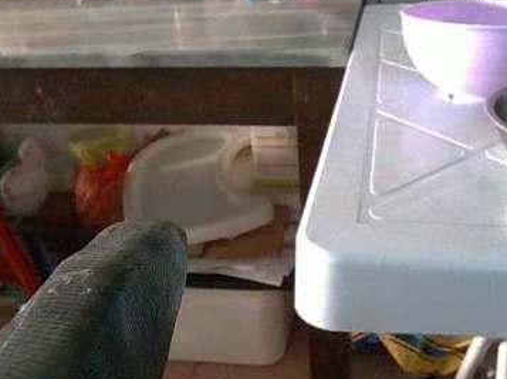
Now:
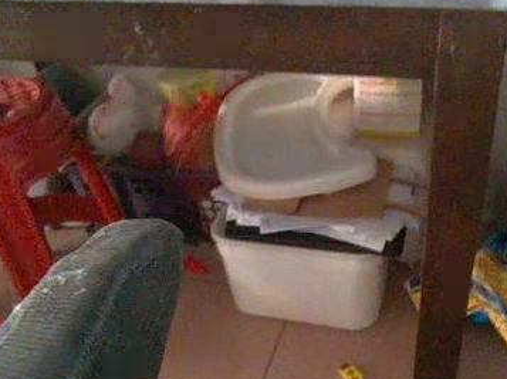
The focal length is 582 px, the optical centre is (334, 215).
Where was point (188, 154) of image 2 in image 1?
[98, 210]
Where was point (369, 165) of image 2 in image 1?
[267, 210]
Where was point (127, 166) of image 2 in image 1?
[38, 225]
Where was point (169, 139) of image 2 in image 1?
[80, 198]
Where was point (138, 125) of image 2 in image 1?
[49, 186]
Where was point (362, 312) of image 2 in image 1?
[269, 347]
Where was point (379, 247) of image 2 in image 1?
[278, 282]
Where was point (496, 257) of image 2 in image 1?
hidden
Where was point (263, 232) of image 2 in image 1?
hidden
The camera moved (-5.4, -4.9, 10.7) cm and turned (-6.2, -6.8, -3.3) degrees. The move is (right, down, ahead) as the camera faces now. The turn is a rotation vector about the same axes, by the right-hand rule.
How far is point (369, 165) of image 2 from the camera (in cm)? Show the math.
Match in image 1: (267, 210)
Lens distortion: small
Without the rotation = (267, 210) rotated by (6.2, 6.8, 3.3) degrees = (338, 145)
Disparity in x = 338 - 369 = -31 px
Pixels from centre = 338 - 334 = 4 px
Depth = (focal length * move right - pixels from centre * move ahead) / disparity = (582 * (-5.4) - 4 * 10.7) / (-31) = (-3142.8 - 42.8) / (-31) = -3185.6 / (-31) = 102.8 cm
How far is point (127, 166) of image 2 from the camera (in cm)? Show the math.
Match in image 1: (38, 225)
Lens distortion: small
Without the rotation = (38, 225) rotated by (6.2, 6.8, 3.3) degrees = (121, 149)
Disparity in y = 149 - 166 = -17 px
Pixels from centre = 149 - 215 = -66 px
Depth = (focal length * move down - pixels from centre * move ahead) / disparity = (582 * (-4.9) - (-66) * 10.7) / (-17) = (-2851.8 - (-706.2)) / (-17) = -2145.6 / (-17) = 126.2 cm
